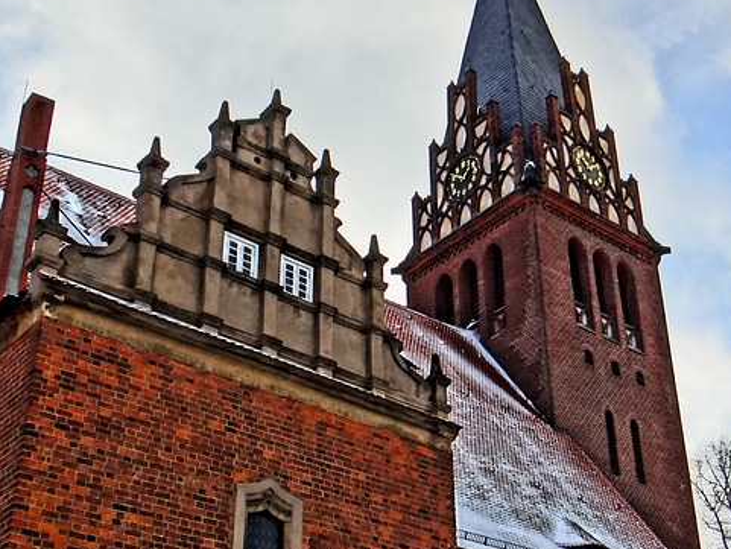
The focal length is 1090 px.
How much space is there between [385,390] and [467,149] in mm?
15870

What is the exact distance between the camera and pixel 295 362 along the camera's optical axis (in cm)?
1115

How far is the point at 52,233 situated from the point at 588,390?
14.2 m

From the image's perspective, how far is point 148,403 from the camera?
9788 mm

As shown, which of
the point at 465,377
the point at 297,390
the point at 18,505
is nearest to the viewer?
the point at 18,505

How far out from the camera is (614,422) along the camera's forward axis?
21.8m

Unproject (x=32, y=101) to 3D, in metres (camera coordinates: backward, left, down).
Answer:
(-13.56, 3.99, -2.07)

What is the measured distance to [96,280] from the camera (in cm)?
1006

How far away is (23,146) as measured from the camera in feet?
43.5

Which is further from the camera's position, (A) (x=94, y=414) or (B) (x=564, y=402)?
(B) (x=564, y=402)

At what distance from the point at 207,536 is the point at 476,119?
1925 cm

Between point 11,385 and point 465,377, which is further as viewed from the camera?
point 465,377

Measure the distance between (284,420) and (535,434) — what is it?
9781mm

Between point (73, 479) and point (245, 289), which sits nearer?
point (73, 479)

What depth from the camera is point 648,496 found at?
21023 mm

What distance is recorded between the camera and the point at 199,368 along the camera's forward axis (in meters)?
10.3

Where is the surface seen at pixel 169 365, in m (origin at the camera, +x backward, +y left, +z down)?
(-10.12, 1.79, 0.84)

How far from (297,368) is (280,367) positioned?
19cm

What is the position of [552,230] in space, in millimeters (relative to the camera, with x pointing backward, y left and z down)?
(-23782, -4102, -961)

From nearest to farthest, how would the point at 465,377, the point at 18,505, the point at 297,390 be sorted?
1. the point at 18,505
2. the point at 297,390
3. the point at 465,377

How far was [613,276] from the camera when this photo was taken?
2450cm

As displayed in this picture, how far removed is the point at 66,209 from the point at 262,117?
3929mm

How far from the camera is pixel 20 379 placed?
935cm
